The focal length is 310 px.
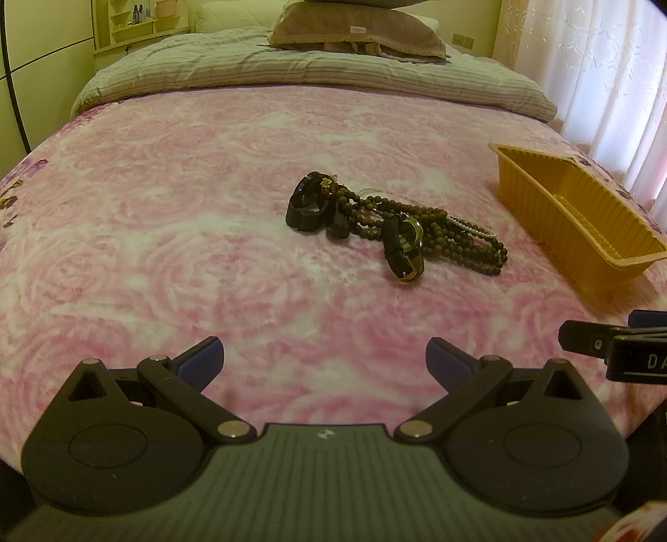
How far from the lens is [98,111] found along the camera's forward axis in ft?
1.867

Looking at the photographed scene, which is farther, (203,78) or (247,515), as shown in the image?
(203,78)

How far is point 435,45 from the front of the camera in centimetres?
66.9

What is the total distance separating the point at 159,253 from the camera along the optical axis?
248 millimetres

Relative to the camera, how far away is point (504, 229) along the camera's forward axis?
0.331m

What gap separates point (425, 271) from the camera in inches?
10.24

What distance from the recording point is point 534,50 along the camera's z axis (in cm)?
118.1

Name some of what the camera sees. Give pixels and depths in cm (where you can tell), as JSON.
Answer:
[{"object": "pink rose-patterned blanket", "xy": [166, 249], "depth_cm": 25.2}, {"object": "tray", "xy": [554, 217], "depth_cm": 28.2}, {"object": "gold case", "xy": [406, 246]}, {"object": "thin white bead strand", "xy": [479, 233]}]

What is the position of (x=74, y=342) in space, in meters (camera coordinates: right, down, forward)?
(-0.183, 0.058, 0.167)

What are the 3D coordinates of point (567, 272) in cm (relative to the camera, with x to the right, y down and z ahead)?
(27.6, 0.9, 27.3)

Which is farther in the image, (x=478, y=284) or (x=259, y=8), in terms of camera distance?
(x=259, y=8)

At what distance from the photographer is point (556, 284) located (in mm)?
258

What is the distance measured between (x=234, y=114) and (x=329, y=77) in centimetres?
29.4

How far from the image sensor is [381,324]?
8.32 inches

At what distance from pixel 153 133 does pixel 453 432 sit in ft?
1.915

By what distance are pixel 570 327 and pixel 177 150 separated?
1.635 ft

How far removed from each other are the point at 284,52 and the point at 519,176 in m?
0.626

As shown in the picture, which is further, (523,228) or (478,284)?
(523,228)
